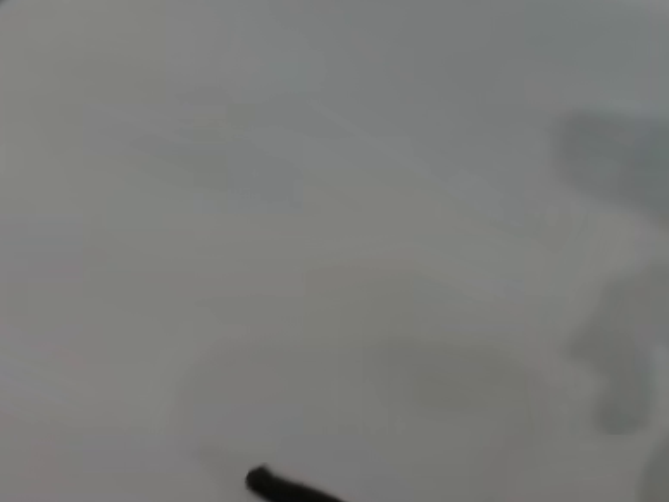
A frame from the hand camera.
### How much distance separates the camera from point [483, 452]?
11.3 inches

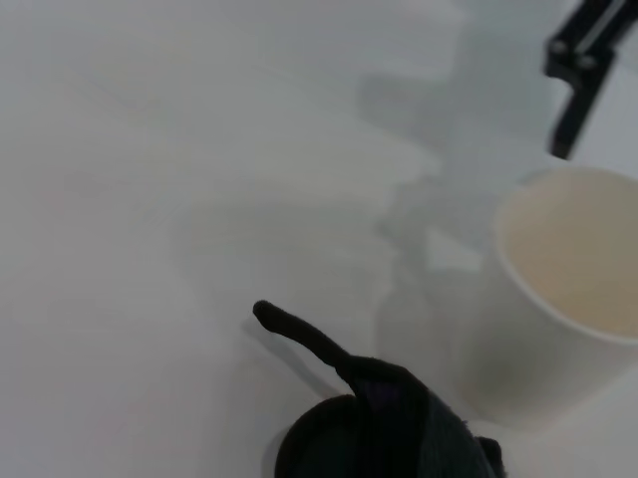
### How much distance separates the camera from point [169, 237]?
10.6 inches

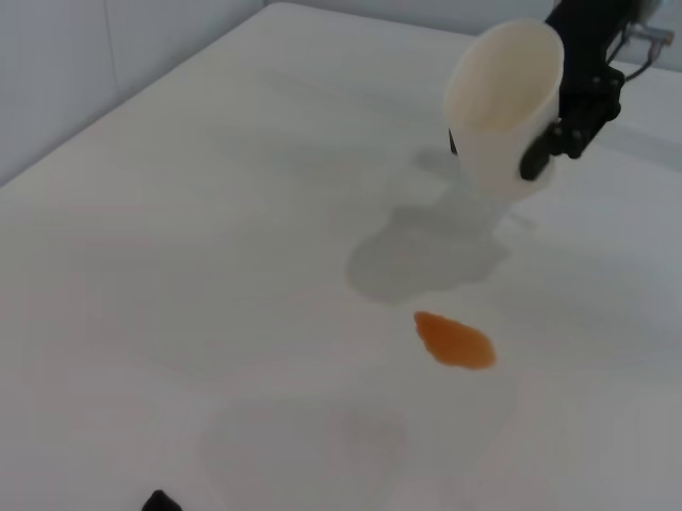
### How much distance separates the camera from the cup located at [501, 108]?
15.0 inches

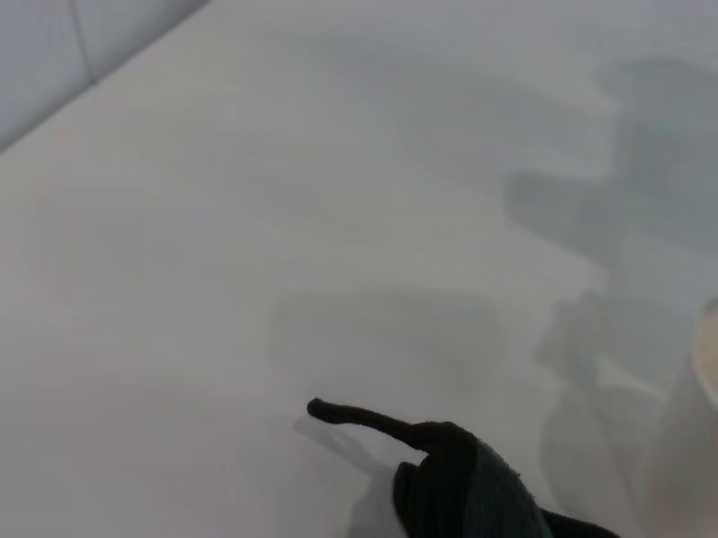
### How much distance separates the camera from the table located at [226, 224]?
12.8 inches

